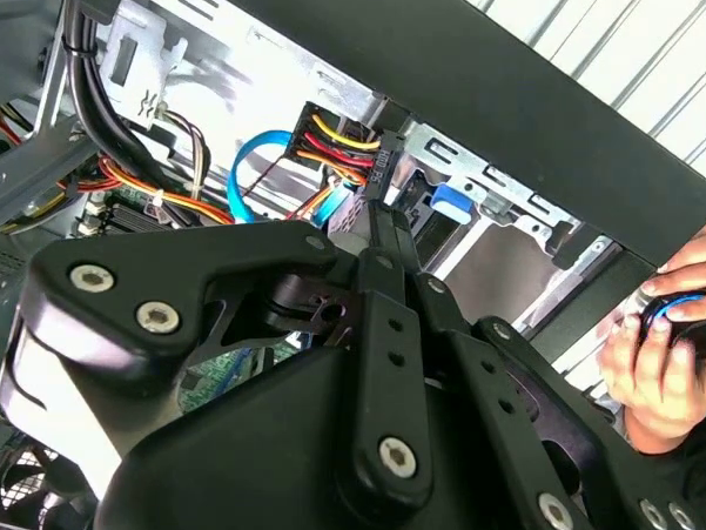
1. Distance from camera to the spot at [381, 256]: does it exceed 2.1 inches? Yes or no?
yes
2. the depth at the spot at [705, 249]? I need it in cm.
36.1 centimeters
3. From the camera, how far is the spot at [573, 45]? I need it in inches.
12.0 inches
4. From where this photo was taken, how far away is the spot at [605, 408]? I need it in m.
0.491 meters
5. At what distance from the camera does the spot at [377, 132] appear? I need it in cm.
16.1 centimeters
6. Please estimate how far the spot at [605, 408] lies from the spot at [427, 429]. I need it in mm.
506 millimeters
